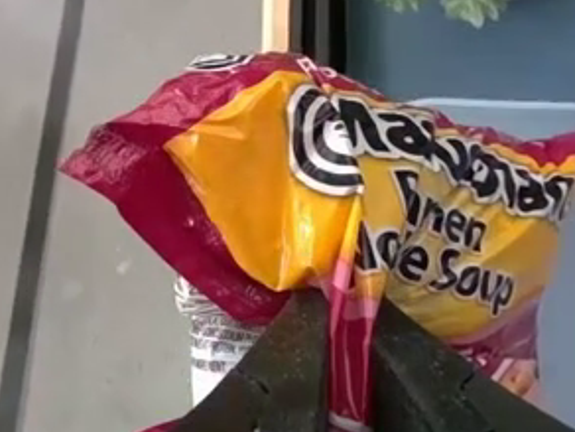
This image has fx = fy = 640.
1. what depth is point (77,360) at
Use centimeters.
approximately 137.5 cm
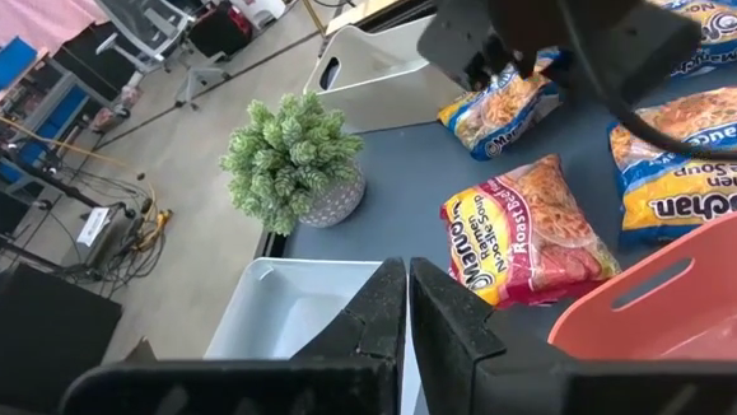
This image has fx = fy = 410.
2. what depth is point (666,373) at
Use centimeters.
approximately 3.5 cm
